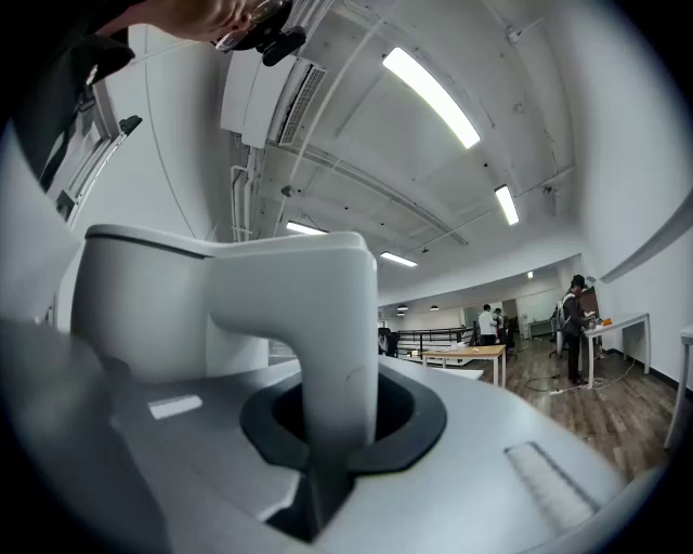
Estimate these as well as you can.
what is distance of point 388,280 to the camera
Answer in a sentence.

That's 5.92 meters.

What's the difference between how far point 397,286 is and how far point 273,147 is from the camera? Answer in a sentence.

Point 397,286 is 3.86 meters farther back.

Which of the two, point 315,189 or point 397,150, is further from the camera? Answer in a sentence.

My answer is point 315,189.

